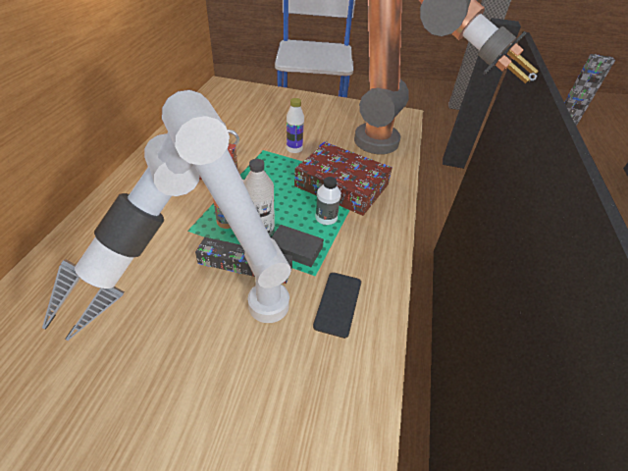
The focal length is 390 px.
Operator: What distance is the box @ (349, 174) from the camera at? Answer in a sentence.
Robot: The distance between the camera and the box @ (349, 174) comes out to 99.2 cm.
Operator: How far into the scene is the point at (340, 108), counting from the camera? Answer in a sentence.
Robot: Along the camera's viewing axis, the point at (340, 108) is 136.7 cm out.
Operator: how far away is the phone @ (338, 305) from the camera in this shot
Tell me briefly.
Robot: The phone @ (338, 305) is at a depth of 76.8 cm.
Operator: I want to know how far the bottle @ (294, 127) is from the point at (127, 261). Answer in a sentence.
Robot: Going straight from the bottle @ (294, 127) to the point at (127, 261) covers 68.0 cm.
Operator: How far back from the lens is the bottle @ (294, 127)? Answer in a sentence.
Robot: The bottle @ (294, 127) has a depth from the camera of 109.3 cm.
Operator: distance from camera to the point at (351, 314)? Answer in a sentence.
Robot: Relative to the camera, the point at (351, 314) sits at a depth of 75.5 cm.
